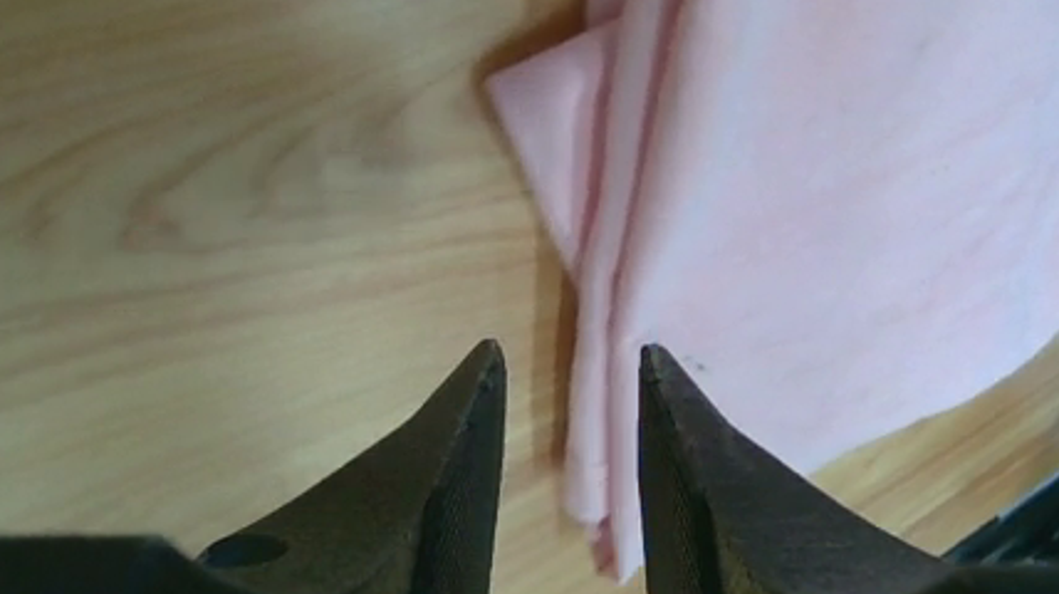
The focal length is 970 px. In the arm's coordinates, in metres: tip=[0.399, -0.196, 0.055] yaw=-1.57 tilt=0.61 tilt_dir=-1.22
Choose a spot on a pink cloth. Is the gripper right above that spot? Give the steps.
Pink cloth: at (924, 55)
Going straight down, the gripper lands at: (438, 224)
Error right in the picture ≈ 0.094 m
Error up in the picture ≈ 0.020 m
Picture right, in the arm's axes = (cos(yaw), sin(yaw)) = (cos(-1.57), sin(-1.57)) = (0.001, -1.000)
Picture up, in the arm's axes = (-sin(yaw), cos(yaw)) = (1.000, 0.001)
Move = error right * picture right + error up * picture up = 0.094 * (0.001, -1.000) + 0.020 * (1.000, 0.001) = (0.020, -0.094) m
Goal = tip + move = (0.399, -0.196) + (0.020, -0.094) = (0.419, -0.290) m
Distance to move = sqrt(0.020^2 + (-0.094)^2) = 0.096 m
Lined up (within 0.02 m)? 0.096 >= 0.02, so no
